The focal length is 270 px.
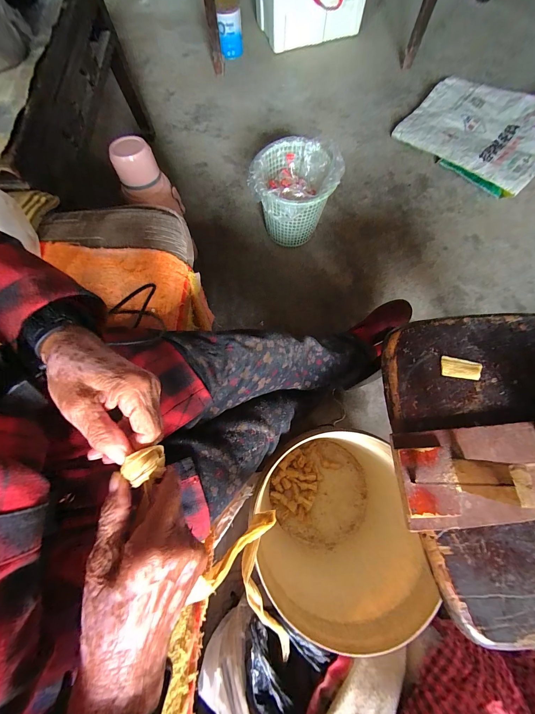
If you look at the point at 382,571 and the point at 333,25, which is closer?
the point at 382,571

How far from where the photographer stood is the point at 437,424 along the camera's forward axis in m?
0.391

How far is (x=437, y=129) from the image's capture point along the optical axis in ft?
3.649

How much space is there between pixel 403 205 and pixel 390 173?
0.169m

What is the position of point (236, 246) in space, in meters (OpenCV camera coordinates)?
(-0.119, -0.424, 1.024)

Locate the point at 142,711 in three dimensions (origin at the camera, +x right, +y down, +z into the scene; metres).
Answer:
(-0.077, 0.220, 0.171)

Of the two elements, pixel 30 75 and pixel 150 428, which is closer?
pixel 150 428

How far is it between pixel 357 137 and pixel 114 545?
156.1cm

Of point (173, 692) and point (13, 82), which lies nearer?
point (173, 692)

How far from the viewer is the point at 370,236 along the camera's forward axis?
1007 mm

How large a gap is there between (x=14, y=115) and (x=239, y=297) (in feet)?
2.074

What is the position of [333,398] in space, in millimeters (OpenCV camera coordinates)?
(206, 128, 837)

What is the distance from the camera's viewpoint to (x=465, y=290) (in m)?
0.942

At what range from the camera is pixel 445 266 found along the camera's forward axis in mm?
966

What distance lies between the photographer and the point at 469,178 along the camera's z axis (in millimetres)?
1096

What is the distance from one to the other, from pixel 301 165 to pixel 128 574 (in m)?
1.084

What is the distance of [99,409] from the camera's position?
206mm

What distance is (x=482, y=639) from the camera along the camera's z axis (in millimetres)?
322

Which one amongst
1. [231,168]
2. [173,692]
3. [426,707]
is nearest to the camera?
[173,692]

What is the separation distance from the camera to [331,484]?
751mm

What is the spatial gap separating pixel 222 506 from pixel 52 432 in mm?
241

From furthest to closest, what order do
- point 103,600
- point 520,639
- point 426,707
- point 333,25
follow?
point 333,25 → point 426,707 → point 520,639 → point 103,600

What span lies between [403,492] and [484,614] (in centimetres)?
16.0
